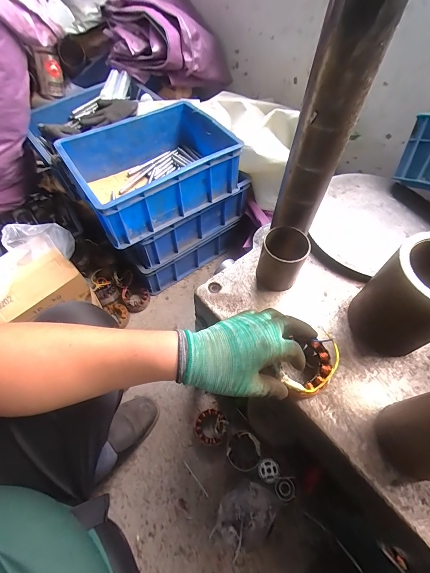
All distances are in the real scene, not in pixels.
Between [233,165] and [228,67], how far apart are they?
1.903ft

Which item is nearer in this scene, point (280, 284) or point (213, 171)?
point (280, 284)

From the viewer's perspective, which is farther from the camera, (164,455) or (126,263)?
(126,263)

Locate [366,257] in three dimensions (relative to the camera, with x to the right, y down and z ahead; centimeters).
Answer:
(26.7, -5.1, 50.5)

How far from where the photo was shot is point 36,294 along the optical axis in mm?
704

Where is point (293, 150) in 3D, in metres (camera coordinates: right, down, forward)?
(0.104, -0.179, 0.379)

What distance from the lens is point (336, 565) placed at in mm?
614

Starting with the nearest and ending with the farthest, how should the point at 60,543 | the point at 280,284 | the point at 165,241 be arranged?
the point at 60,543 → the point at 280,284 → the point at 165,241

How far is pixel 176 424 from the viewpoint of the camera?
779mm

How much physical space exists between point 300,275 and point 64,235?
0.63 m

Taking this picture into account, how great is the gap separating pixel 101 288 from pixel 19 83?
56.2cm

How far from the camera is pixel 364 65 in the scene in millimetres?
271

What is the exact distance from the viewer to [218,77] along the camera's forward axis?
3.327 ft

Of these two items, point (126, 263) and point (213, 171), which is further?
point (126, 263)

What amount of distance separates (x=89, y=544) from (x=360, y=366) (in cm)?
40.0

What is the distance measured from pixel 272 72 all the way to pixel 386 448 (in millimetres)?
1130

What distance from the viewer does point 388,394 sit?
15.86 inches

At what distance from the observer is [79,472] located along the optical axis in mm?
456

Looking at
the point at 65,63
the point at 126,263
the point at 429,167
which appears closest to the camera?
the point at 429,167

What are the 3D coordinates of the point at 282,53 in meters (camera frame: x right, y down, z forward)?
(0.218, -0.752, 0.927)

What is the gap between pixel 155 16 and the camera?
2.787 feet

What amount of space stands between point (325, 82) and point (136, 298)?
834 mm

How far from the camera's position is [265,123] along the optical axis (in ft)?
2.64
